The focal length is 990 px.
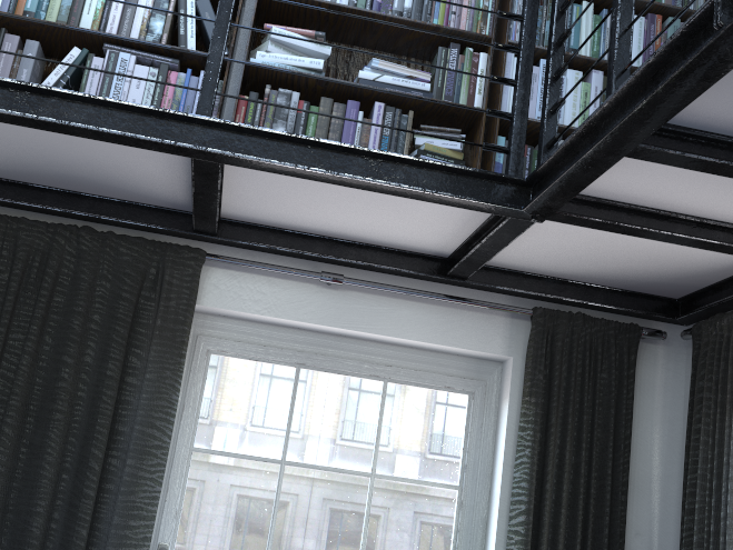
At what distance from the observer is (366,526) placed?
3455 mm

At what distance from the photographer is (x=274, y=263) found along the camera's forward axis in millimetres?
3469

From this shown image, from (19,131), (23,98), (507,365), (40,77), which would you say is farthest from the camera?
(507,365)

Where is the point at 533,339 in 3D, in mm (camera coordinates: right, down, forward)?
(586, 225, 3465)

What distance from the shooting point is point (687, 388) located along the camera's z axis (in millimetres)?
3587

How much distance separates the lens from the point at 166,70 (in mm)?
3289

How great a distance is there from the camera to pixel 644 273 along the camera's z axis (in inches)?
131

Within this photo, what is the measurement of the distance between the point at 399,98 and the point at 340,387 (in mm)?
1049

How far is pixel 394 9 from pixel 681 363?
167 centimetres

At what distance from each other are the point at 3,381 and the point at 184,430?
2.00 feet

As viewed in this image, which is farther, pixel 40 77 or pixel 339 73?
pixel 339 73

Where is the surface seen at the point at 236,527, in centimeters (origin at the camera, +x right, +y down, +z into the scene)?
(-44, 85, 340)

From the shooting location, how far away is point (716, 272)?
321 cm

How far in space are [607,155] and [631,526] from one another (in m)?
1.77

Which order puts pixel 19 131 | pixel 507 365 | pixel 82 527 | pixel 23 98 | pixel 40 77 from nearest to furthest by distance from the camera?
pixel 23 98, pixel 19 131, pixel 82 527, pixel 40 77, pixel 507 365

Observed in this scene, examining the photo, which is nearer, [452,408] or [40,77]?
[40,77]

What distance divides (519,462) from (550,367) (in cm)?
35

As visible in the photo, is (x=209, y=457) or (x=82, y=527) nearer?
(x=82, y=527)

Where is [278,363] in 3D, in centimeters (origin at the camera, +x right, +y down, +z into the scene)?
(-31, 31, 352)

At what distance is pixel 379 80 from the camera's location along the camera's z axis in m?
3.40

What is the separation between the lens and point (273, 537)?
3.40 meters

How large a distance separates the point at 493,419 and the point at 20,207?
181 centimetres

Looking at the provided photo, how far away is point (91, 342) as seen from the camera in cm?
323
